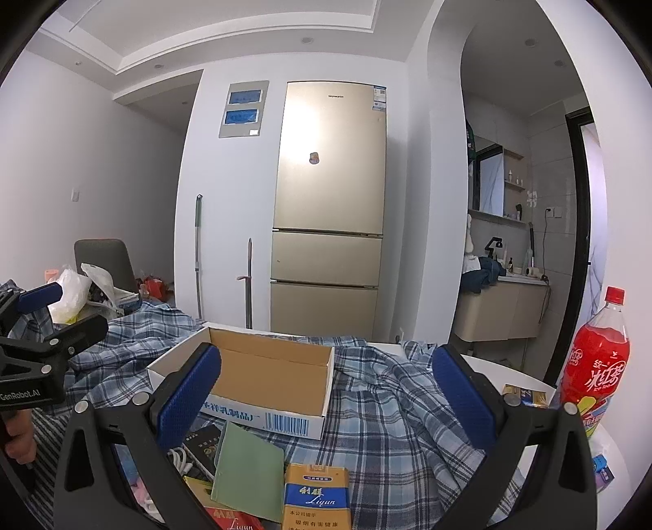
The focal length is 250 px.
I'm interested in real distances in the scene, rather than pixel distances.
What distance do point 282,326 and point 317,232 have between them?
1.615ft

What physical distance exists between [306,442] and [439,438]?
0.146m

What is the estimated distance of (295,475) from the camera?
16.8cm

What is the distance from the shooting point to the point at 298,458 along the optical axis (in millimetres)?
208

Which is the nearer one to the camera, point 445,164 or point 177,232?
point 445,164

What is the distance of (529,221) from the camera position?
155.0cm

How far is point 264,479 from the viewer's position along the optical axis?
15.7cm

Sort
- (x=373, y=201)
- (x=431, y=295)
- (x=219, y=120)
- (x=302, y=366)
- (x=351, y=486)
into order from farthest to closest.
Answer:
(x=219, y=120)
(x=431, y=295)
(x=373, y=201)
(x=302, y=366)
(x=351, y=486)

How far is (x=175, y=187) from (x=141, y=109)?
1407mm

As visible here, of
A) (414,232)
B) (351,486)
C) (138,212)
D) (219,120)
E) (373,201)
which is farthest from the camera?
(138,212)

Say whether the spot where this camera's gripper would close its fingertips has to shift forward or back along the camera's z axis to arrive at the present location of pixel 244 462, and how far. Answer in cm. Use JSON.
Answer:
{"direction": "forward", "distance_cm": 3.6}

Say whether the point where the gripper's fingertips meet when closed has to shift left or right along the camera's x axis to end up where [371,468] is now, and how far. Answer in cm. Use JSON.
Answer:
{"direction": "right", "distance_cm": 4.7}

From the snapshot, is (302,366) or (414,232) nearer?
(302,366)

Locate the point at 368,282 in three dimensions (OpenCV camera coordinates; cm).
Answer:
(20.9, 5.0, 118.1)

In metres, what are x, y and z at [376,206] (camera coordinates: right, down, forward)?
(0.239, -0.306, 1.124)

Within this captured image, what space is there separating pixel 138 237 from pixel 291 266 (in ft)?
8.647

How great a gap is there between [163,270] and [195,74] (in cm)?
265.0

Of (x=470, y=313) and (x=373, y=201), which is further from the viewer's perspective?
(x=470, y=313)

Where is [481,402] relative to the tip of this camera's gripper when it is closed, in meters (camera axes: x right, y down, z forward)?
(0.049, 0.005, -0.068)

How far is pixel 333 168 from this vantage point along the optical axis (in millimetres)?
1102

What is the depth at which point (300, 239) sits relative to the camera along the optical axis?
3.803 ft

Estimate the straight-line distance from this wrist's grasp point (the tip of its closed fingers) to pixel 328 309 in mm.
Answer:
1081

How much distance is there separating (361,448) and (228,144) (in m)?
1.901

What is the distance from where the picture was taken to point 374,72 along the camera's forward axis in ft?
4.760

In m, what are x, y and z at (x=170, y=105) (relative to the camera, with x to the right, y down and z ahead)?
(-1.832, -1.978, 2.061)

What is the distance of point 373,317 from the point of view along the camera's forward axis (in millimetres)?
1204

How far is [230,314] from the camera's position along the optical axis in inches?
69.08
